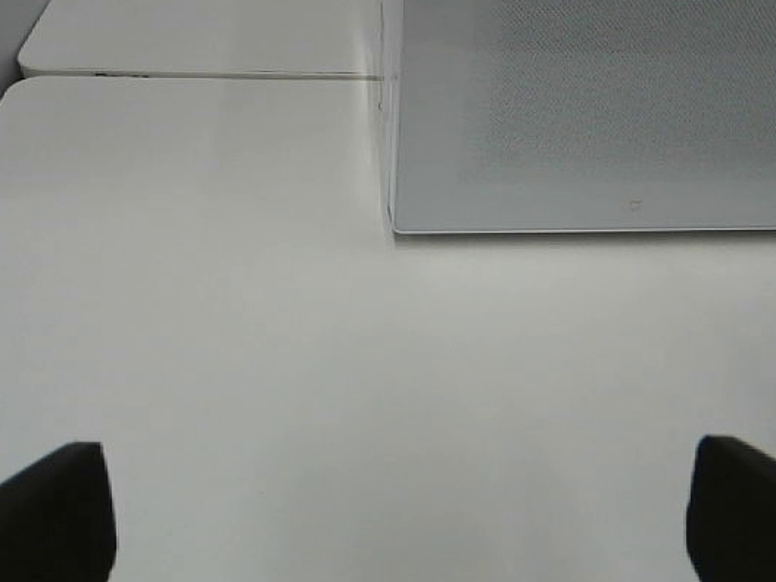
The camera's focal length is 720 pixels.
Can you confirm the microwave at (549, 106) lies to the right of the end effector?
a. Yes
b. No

a

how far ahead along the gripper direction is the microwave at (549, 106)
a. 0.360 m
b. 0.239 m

a

